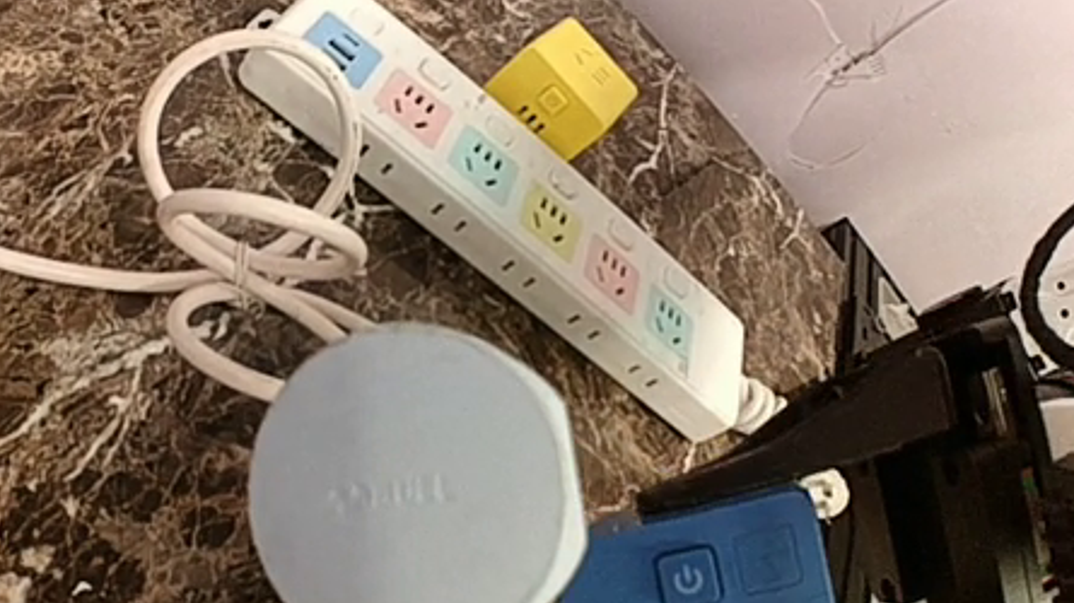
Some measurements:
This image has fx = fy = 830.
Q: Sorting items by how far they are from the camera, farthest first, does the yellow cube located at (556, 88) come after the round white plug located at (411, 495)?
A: No
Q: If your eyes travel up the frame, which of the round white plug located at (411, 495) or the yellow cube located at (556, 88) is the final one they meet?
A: The yellow cube
